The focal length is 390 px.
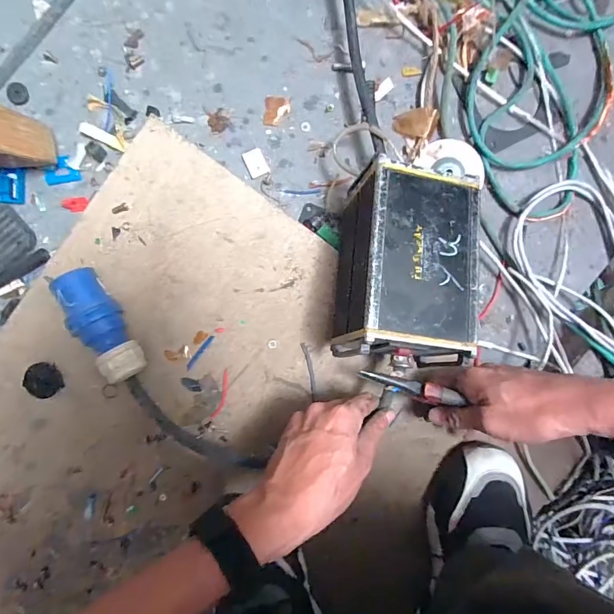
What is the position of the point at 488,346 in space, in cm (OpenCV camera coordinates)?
(21.4, 4.7, 46.5)

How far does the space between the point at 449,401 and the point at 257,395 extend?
0.195 metres

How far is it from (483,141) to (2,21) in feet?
1.699

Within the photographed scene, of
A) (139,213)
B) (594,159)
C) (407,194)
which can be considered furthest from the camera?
(594,159)

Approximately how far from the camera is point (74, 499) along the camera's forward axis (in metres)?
0.432

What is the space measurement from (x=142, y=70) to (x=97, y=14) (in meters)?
0.071

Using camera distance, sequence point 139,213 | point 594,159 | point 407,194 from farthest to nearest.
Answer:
1. point 594,159
2. point 139,213
3. point 407,194

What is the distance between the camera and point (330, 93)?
43.4 centimetres

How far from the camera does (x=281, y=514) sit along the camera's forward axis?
0.276 meters

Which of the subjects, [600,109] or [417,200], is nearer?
[417,200]

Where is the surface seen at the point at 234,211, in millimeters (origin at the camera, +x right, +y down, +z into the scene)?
(-76, -101, 415)

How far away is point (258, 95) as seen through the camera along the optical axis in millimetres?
431

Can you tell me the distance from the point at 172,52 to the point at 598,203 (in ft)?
1.648

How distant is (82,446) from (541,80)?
0.645 m

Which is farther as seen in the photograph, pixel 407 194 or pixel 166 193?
pixel 166 193

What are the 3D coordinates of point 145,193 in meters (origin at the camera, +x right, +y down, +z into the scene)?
(-0.167, -0.117, 0.407)

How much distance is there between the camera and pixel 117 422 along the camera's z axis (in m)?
0.427

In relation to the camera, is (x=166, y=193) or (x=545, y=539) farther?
(x=545, y=539)

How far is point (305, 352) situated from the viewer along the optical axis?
16.80 inches

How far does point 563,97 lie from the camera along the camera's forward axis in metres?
0.439

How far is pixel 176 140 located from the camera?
404mm

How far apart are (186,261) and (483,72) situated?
15.31 inches

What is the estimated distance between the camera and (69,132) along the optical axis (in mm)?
425
